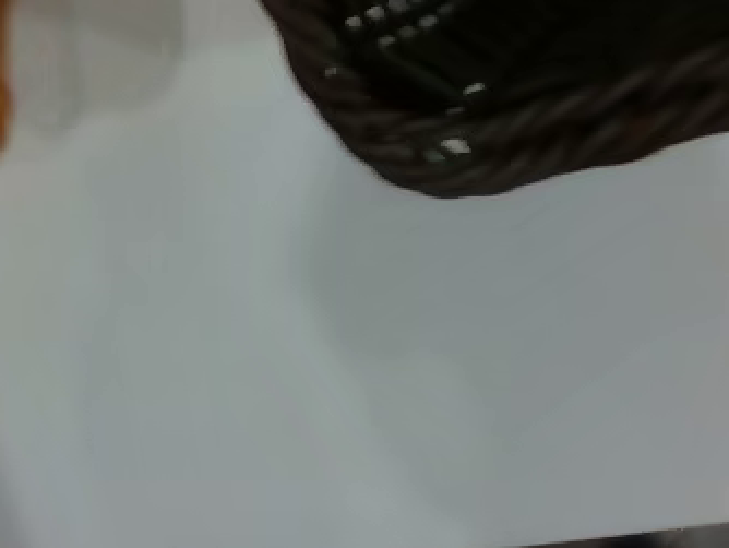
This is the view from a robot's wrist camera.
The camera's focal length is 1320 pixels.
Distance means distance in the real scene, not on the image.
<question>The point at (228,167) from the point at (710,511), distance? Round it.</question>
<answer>I'd say 19cm.</answer>
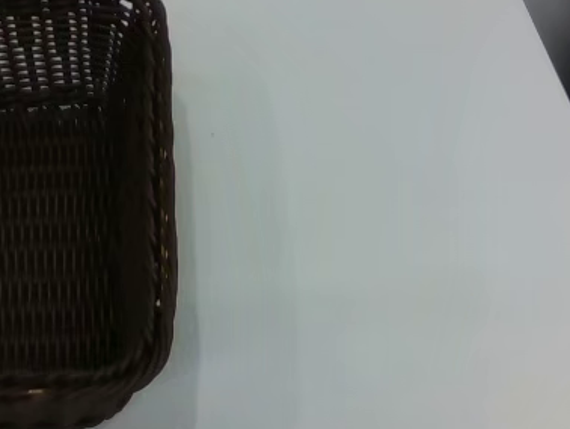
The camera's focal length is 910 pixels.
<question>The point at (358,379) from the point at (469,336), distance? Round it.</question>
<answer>I'd say 7cm.</answer>
